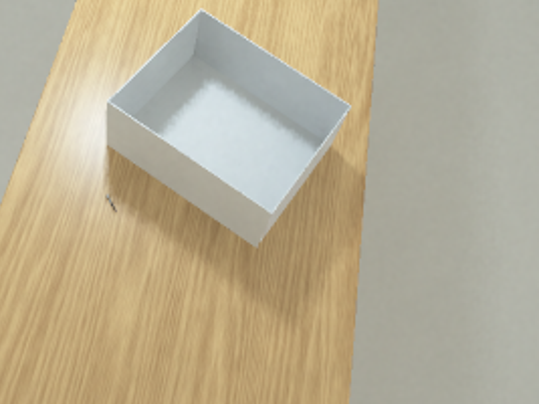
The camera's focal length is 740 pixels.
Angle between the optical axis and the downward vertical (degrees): 28 deg
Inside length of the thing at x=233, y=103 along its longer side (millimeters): 261 millimeters
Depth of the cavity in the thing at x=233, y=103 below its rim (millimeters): 110 millimeters
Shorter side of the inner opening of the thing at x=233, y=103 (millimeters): 210 millimeters
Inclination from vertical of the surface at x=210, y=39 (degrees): 0 deg
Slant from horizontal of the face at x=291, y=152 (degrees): 0 deg
